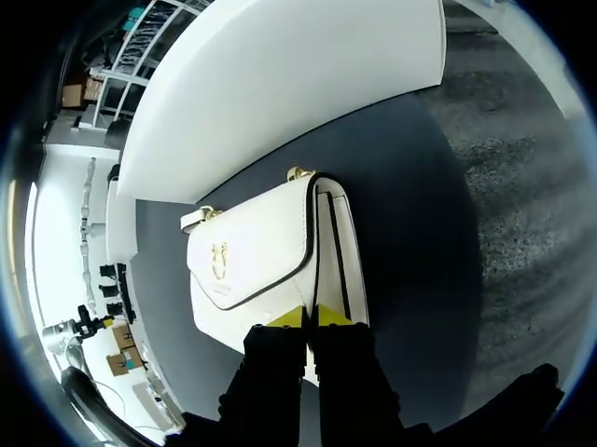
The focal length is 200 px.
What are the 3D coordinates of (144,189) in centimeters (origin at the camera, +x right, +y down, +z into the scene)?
(-21.7, -5.5, 19.1)

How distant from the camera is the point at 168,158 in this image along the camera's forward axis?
0.17 metres

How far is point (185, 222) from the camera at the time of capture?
0.843 ft

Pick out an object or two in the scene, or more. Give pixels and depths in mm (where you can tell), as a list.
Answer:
- short white strap (194, 221): 252 mm
- gold emblem (219, 254)

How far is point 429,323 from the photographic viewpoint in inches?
5.22

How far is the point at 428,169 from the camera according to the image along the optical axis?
136mm

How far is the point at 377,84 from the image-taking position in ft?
0.44

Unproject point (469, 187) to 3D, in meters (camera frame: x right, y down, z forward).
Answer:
(0.132, -0.035, 0.118)

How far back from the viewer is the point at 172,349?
432mm

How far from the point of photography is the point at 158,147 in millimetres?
144

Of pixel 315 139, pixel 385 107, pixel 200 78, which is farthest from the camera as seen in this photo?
pixel 315 139

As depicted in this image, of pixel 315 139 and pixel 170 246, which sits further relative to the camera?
pixel 170 246

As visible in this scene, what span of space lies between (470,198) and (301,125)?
0.17 m

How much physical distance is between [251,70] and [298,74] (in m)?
0.04

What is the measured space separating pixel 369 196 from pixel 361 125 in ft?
0.23

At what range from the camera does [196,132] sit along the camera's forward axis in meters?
0.15

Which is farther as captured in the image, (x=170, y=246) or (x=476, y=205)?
(x=170, y=246)

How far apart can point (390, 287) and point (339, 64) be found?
0.19m
